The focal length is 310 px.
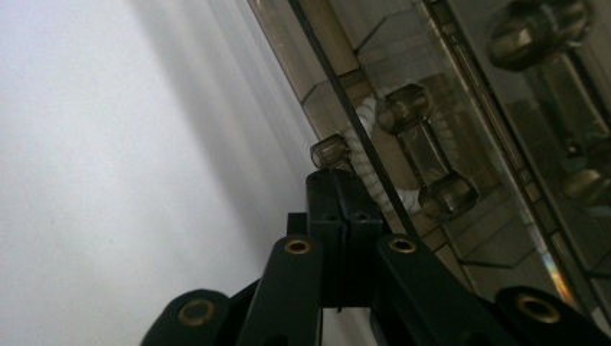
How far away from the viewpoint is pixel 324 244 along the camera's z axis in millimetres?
73

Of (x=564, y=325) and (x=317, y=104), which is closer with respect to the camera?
(x=564, y=325)

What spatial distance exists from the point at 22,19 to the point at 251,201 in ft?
0.320

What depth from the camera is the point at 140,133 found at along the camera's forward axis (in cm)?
11.0

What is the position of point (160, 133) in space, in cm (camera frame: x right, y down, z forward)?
(-5.2, -1.4, 11.2)

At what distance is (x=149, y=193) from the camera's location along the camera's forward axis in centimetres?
10.8

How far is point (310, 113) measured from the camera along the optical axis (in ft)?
0.423

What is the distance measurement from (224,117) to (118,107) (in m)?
0.036

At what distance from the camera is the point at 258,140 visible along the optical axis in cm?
12.3

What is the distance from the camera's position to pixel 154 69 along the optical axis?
4.52 inches

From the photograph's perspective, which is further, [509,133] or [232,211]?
[232,211]

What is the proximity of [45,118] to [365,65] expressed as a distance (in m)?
0.104

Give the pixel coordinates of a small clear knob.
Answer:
(329, 152)

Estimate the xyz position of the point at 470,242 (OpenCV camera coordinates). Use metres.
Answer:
(0.047, 0.020, 0.088)

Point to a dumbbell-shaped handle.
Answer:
(427, 154)

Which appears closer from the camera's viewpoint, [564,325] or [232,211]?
[564,325]

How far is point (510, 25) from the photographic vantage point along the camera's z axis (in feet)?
0.155

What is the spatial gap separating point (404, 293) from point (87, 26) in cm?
13.2

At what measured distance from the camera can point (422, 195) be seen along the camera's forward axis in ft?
0.259
